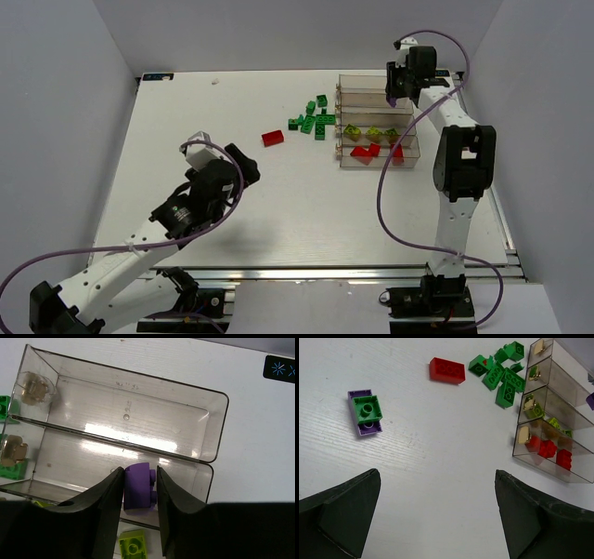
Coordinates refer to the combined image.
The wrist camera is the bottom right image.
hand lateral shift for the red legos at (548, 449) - right: 253 millimetres
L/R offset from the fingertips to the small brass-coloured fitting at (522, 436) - right: 167 millimetres
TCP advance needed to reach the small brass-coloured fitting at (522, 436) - 215 millimetres
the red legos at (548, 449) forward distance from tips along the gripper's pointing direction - 234 millimetres
